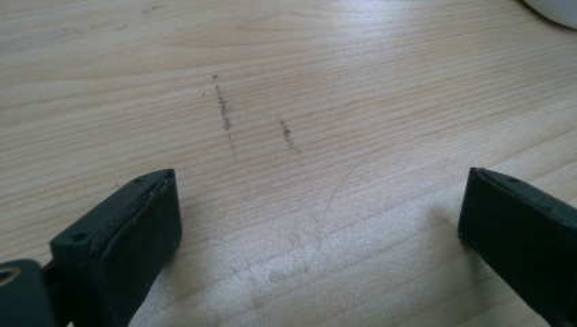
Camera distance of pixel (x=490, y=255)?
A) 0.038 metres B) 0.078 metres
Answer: B
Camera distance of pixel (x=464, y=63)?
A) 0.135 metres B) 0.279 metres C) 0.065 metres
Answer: A
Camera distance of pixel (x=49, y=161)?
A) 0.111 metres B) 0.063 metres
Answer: A
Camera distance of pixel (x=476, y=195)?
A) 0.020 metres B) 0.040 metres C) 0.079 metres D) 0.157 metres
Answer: C
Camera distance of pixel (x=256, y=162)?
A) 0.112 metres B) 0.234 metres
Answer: A
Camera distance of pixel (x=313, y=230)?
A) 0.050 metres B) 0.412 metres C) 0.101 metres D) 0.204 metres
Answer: C
